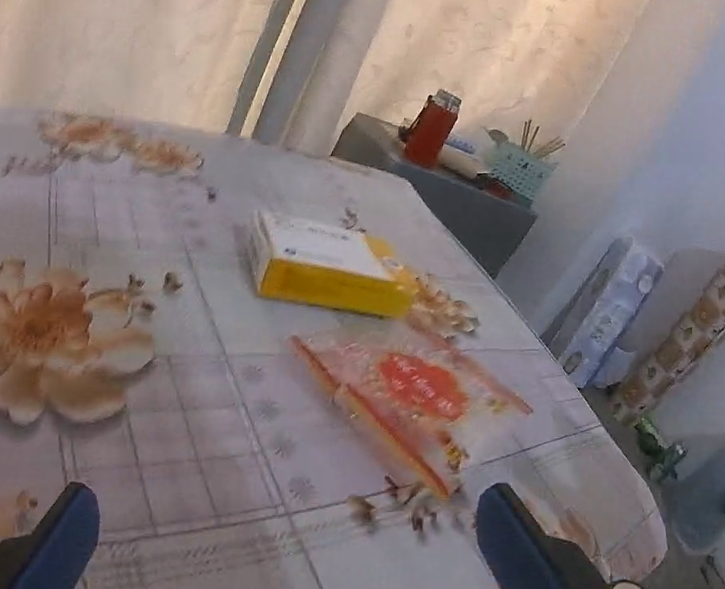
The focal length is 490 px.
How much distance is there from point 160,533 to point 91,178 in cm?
30.3

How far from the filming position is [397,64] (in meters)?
1.227

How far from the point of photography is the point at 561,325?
1.537m

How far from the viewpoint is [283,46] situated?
1010 mm

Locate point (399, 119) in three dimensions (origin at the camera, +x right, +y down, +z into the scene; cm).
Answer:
(11.6, -49.1, 132.5)

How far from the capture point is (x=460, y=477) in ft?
0.949

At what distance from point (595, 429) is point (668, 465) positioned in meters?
1.323

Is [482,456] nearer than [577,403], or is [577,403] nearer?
[482,456]

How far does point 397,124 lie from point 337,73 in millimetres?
338

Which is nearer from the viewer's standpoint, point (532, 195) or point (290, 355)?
point (290, 355)

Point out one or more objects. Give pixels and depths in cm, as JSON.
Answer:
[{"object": "table", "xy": [122, 429], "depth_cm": 20.4}, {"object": "red snack wrapper", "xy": [407, 393], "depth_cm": 32.8}, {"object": "yellow box", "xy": [326, 277], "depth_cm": 34.3}]

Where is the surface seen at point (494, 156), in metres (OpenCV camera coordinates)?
(0.375, -0.387, 1.309)

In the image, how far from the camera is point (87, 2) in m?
0.732

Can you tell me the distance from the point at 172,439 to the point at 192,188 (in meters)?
0.262

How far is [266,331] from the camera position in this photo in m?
0.310

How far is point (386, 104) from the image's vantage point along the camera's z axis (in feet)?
4.203

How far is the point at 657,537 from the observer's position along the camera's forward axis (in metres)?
0.347

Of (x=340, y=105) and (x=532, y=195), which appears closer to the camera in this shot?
(x=340, y=105)
